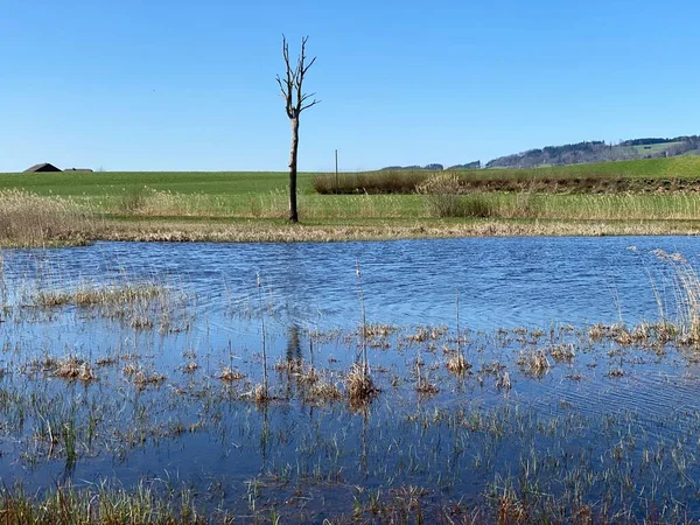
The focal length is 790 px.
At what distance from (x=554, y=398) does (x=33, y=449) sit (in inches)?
217

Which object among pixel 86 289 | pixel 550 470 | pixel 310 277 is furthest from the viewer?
pixel 310 277

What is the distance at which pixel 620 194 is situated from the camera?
183 ft

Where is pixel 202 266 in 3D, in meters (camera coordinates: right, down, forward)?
(-4.06, 0.11, 21.83)

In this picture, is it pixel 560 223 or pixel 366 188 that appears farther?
pixel 366 188

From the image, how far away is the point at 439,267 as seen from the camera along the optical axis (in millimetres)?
21312

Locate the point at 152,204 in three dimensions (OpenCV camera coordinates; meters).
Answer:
(-10.76, -3.14, 43.19)

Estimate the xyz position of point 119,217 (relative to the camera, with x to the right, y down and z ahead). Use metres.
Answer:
(-11.85, -2.31, 40.84)

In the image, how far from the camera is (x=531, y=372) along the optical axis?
1016cm

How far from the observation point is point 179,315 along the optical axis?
46.6ft

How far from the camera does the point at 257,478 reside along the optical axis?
663 cm

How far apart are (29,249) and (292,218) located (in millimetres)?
14263

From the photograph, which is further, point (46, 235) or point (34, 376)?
point (46, 235)

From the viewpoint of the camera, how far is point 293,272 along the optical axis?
2061 cm

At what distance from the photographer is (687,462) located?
6.96 m

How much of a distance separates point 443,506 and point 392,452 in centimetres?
129

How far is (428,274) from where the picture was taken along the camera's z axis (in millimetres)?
19922

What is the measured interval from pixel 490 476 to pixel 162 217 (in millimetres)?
35900

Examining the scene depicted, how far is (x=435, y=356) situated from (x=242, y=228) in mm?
22925

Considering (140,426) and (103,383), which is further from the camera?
(103,383)

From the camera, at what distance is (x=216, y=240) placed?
29312 mm

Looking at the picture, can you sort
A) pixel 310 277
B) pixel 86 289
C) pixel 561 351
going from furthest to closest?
pixel 310 277 → pixel 86 289 → pixel 561 351

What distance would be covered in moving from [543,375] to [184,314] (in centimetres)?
689
